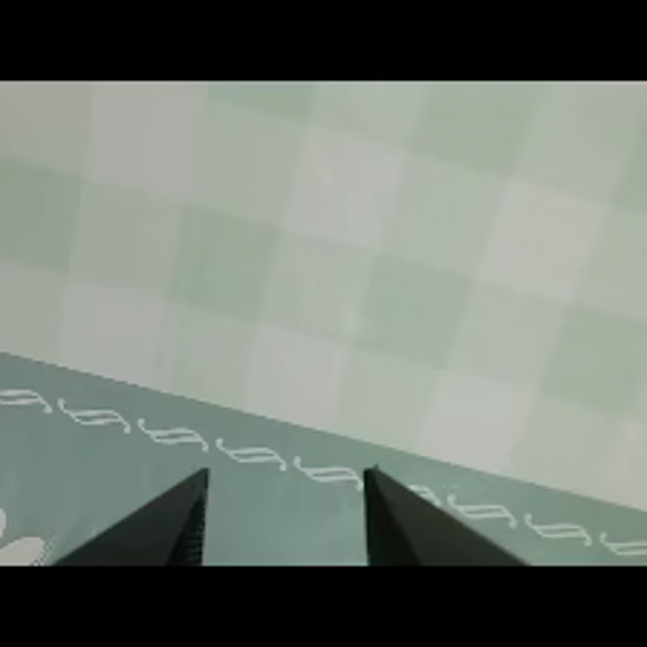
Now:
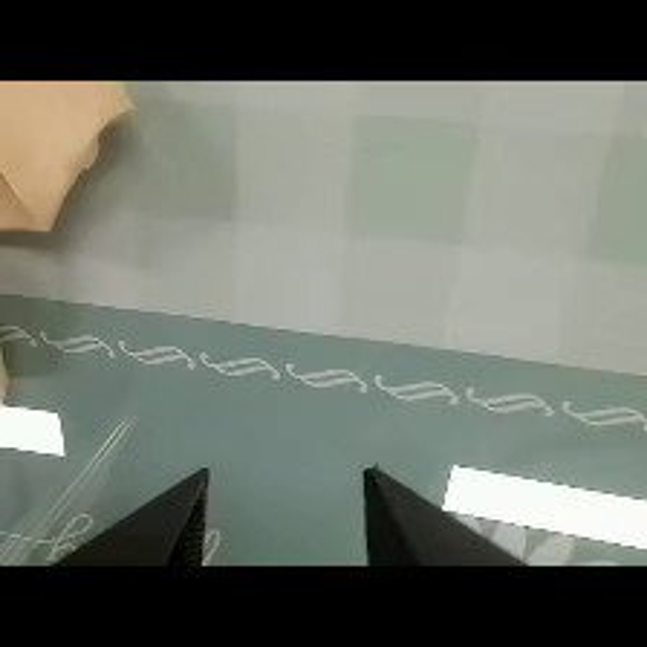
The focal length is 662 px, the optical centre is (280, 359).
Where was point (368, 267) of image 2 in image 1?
[544, 419]
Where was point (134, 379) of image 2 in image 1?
[294, 491]
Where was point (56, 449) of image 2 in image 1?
hidden
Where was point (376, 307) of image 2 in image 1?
[542, 454]
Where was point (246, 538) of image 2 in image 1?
out of view
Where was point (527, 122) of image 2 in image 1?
out of view
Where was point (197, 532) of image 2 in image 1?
on the gripper
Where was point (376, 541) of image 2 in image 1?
on the gripper
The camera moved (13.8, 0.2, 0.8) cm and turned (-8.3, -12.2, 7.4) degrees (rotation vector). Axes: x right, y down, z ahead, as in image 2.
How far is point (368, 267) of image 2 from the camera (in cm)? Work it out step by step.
Match in image 1: (544, 419)
Lens distortion: small
Corrected for the turn = (544, 419) rotated by (8.3, 12.2, -7.4) degrees = (726, 276)
Shift in x = 726 - 368 = 358 px
Pixels from centre = 726 - 280 = 446 px
Depth = (focal length · move right - pixels from centre · move ahead) / shift = (662 · 13.8 - 446 · 0.8) / 358 = (9135.6 - 356.8) / 358 = 8778.8 / 358 = 24.5 cm
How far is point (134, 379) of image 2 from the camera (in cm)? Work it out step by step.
Match in image 1: (294, 491)
Lens distortion: small
Corrected for the turn = (294, 491) rotated by (8.3, 12.2, -7.4) degrees = (447, 384)
Shift in x = 447 - 134 = 313 px
Pixels from centre = 447 - 280 = 167 px
Depth = (focal length · move right - pixels from centre · move ahead) / shift = (662 · 13.8 - 167 · 0.8) / 313 = (9135.6 - 133.6) / 313 = 9002 / 313 = 28.8 cm
